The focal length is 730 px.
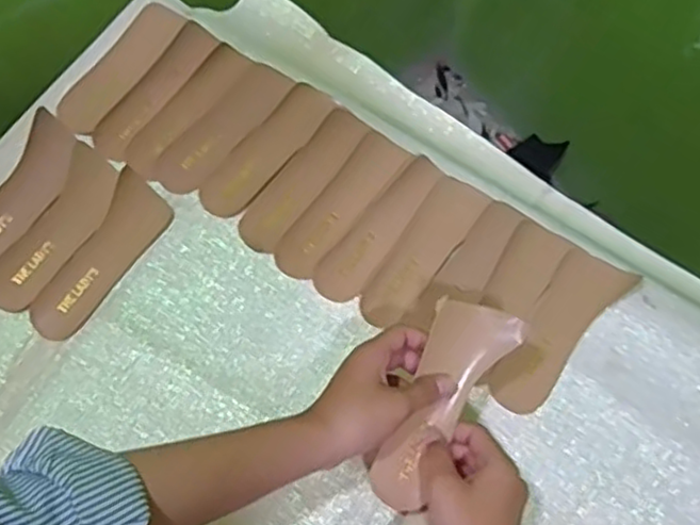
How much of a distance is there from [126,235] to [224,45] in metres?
0.199

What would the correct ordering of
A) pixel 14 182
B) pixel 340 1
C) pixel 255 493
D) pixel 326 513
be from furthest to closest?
pixel 340 1 > pixel 14 182 > pixel 326 513 > pixel 255 493

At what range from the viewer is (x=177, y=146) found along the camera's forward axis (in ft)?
2.083

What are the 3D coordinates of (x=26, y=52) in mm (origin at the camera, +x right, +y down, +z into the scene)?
(-397, -257, 872)

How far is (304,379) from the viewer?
58.3 cm

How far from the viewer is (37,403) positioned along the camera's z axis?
55.3 cm

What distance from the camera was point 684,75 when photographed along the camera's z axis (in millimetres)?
1099

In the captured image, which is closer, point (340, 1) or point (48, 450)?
point (48, 450)

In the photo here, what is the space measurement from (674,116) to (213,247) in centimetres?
83.0

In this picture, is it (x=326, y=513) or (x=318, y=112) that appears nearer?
(x=326, y=513)

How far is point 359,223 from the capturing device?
24.50 inches

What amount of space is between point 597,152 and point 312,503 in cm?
98.8

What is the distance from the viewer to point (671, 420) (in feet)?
1.938

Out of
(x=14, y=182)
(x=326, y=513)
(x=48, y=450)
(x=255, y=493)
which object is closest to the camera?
(x=48, y=450)

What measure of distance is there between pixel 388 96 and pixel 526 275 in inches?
9.10

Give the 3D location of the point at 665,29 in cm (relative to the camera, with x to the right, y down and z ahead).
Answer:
(44.1, -32.8, 108.6)

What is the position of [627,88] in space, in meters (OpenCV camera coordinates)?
(0.434, -0.273, 1.208)

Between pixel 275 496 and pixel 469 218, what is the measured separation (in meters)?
0.279

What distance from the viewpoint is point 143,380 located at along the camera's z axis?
567 mm

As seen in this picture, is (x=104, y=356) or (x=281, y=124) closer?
(x=104, y=356)

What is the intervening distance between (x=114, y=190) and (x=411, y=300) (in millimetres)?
267

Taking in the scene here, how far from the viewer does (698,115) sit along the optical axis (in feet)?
3.636

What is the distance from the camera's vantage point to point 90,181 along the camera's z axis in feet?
2.002
